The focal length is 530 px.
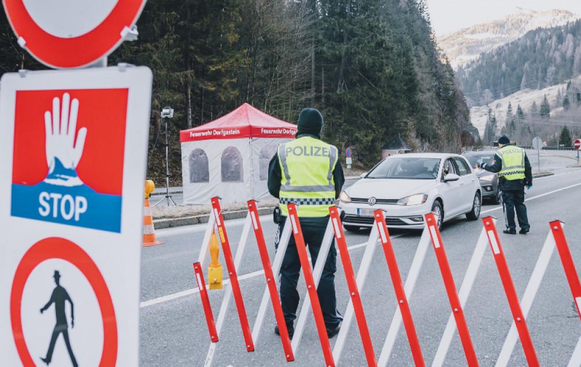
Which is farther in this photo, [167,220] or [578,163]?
[578,163]

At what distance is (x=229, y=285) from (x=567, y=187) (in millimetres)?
22492

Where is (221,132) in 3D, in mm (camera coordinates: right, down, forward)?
(-2149, -1589, 16594)

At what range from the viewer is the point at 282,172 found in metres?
4.65

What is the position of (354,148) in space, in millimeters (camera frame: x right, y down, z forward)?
(5092, -2778, 42531)

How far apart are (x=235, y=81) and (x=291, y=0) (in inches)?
612

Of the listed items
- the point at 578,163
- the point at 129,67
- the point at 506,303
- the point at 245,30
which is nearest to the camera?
the point at 129,67

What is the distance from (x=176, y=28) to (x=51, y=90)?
29784 millimetres

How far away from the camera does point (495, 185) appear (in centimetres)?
1636

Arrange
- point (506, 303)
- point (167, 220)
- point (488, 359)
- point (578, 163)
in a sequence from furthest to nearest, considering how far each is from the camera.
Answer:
point (578, 163) > point (167, 220) > point (506, 303) > point (488, 359)

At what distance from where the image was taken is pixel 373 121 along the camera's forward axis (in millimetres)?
43438

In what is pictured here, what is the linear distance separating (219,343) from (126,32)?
11.1 feet

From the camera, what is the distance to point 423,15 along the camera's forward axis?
74438 millimetres

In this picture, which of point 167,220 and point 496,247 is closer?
point 496,247

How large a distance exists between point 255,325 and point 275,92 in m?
32.8

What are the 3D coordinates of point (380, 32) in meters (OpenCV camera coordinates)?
(7.35, -12.38, 43.59)

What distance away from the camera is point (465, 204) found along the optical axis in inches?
464

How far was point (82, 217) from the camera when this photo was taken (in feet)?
5.00

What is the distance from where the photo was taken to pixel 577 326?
191 inches

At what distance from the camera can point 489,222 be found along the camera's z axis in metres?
2.97

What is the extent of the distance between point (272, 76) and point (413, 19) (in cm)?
3663

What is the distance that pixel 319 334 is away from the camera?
3826mm

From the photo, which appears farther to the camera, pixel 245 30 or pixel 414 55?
pixel 414 55
